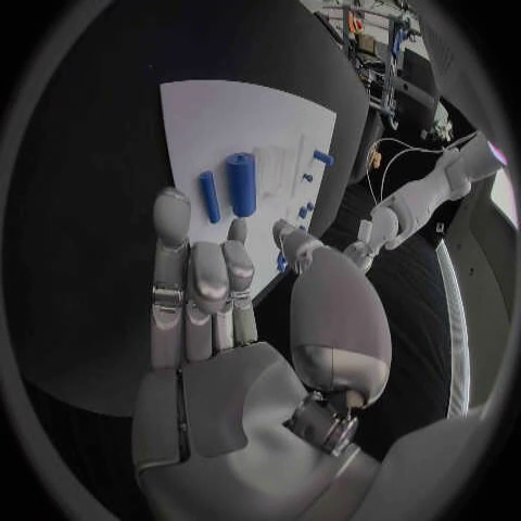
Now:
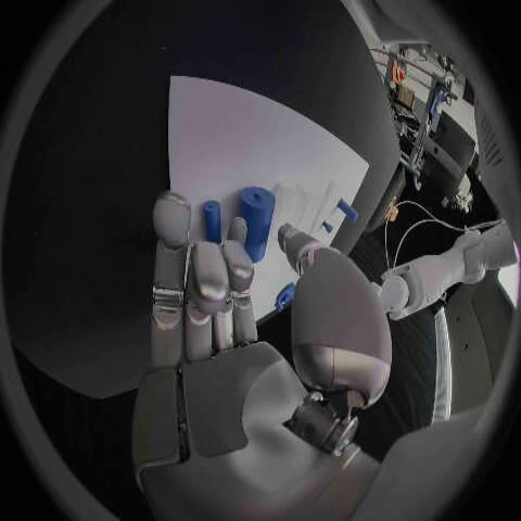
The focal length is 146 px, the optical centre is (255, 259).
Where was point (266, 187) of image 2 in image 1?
[247, 151]
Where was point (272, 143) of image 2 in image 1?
[245, 114]
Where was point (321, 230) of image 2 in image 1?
[303, 182]
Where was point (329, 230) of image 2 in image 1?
[310, 180]
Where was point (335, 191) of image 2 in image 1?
[309, 143]
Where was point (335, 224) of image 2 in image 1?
[316, 174]
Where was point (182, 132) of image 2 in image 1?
[175, 121]
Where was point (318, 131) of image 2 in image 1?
[282, 95]
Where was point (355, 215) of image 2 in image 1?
[331, 159]
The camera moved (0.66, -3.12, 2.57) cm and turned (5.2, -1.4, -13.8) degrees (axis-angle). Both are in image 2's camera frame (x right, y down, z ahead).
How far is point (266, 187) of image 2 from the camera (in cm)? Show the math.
In image 1: (247, 151)
Lens distortion: too large to triangulate
Depth by eye ≈ 14.6 cm
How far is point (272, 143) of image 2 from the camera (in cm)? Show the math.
In image 1: (245, 114)
Lens distortion: too large to triangulate
Depth by eye ≈ 11.9 cm
